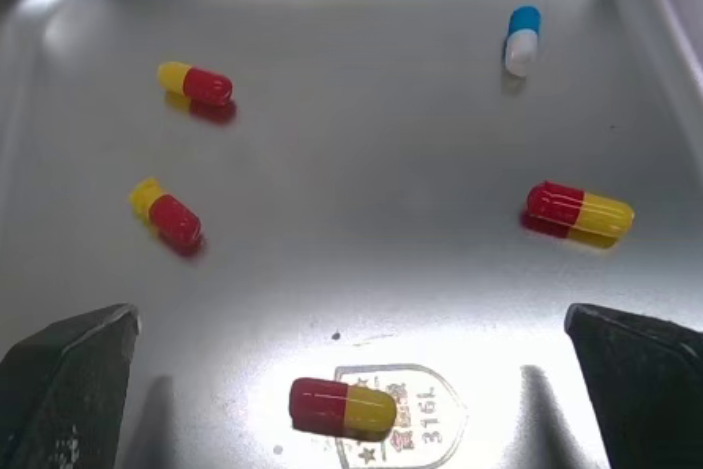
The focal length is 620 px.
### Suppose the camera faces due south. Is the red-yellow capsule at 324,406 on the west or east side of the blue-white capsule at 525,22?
east

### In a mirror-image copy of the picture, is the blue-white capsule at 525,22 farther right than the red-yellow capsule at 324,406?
no

